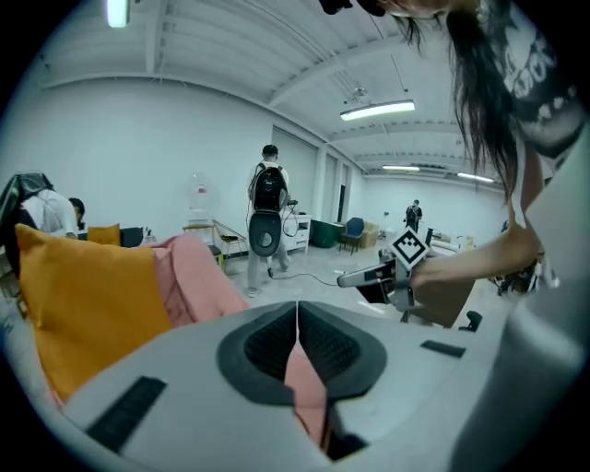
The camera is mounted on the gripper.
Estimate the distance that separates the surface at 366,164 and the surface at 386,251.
About 525.5 cm.
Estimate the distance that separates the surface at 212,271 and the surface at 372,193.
About 541.7 cm.
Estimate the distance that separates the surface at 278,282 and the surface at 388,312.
About 130.4 cm.
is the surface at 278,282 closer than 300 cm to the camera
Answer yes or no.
Yes.
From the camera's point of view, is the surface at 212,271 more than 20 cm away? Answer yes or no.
Yes.
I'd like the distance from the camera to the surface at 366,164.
About 426.2 cm.
